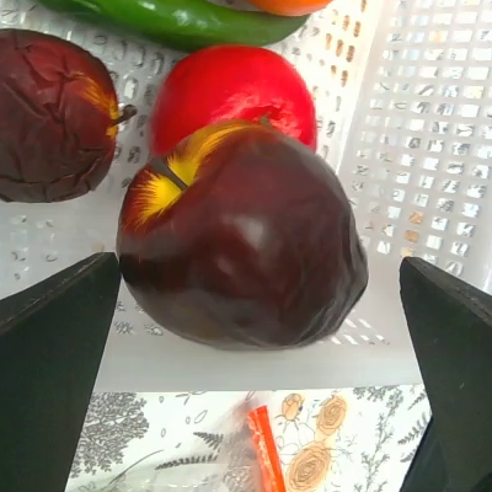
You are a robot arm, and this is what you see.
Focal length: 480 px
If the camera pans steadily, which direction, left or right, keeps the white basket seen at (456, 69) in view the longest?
Right
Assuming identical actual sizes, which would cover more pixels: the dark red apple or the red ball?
The dark red apple
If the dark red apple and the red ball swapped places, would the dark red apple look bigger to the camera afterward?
No
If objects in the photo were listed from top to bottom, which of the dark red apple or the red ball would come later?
The dark red apple
